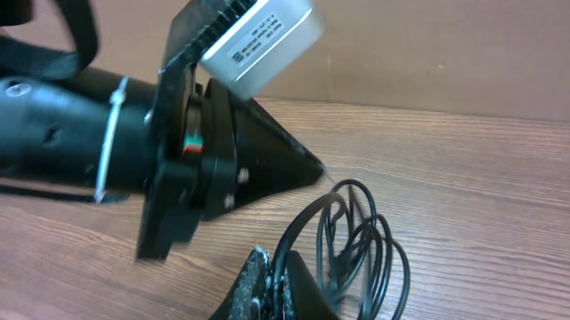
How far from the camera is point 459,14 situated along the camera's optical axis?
41.1 cm

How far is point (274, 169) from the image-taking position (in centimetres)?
16.1

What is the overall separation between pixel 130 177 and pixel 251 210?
414 mm

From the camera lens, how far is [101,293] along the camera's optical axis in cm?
49.5

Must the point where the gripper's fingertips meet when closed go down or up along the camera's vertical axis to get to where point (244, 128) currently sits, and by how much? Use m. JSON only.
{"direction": "up", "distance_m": 0.049}

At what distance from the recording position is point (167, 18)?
1.834 ft

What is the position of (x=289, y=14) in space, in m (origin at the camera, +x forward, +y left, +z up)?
(0.097, -0.002, 0.049)

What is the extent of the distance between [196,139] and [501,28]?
19.39 inches

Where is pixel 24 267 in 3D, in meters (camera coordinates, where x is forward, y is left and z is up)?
(0.549, 0.494, -0.209)

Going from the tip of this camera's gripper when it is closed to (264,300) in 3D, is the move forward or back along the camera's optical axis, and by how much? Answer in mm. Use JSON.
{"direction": "back", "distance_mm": 30}

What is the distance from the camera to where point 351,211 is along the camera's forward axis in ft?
1.596

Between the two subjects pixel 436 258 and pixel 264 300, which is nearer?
pixel 264 300

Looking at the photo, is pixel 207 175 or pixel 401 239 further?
pixel 401 239

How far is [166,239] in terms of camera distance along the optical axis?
12.4cm

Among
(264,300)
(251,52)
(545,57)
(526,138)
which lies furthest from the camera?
(526,138)

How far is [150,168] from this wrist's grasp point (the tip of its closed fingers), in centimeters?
7.0

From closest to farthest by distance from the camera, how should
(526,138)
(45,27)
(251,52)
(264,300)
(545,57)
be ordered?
(264,300) → (251,52) → (545,57) → (526,138) → (45,27)

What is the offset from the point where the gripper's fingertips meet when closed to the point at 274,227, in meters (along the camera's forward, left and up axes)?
(0.410, 0.013, -0.085)

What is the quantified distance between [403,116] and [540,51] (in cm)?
22.1

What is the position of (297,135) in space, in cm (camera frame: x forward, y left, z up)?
(60.1, -3.3, 4.8)

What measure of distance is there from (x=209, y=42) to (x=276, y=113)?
548 mm

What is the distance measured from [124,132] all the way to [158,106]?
2.0 centimetres

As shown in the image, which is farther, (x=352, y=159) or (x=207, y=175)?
(x=352, y=159)

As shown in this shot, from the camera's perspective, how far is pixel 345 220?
48.8cm

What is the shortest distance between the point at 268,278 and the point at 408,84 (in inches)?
21.64

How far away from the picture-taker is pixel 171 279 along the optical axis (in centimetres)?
48.8

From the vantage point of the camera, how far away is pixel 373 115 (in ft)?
1.951
